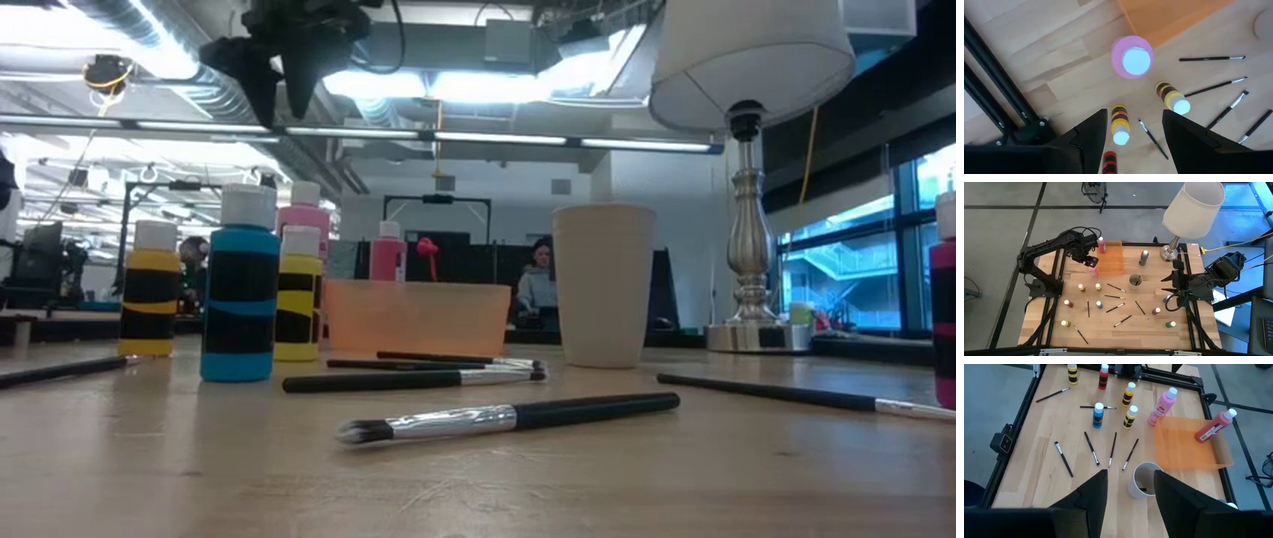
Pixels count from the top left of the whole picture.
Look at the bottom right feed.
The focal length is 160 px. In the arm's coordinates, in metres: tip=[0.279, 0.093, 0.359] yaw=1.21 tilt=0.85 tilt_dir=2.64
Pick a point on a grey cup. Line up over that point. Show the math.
Grey cup: pixel (1142, 480)
Going straight down, the gripper lands at: (1099, 517)
Offset right in the image ≈ 0.124 m
Offset up in the image ≈ 0.107 m
Image right, in the arm's axes = (cos(yaw), sin(yaw)) = (cos(1.21), sin(1.21)) = (0.353, 0.936)
Image up, in the arm's axes = (-sin(yaw), cos(yaw)) = (-0.936, 0.353)
Move = offset right * image right + offset up * image up = 0.124 * (0.353, 0.936) + 0.107 * (-0.936, 0.353) = (-0.056, 0.154) m
Target = tip + move = (0.279, 0.093) + (-0.056, 0.154) = (0.223, 0.247) m
Length of the move = sqrt((-0.056)^2 + 0.154^2) = 0.164 m
Lined up to begin with (within 0.02 m)? 0.164 >= 0.02, so no
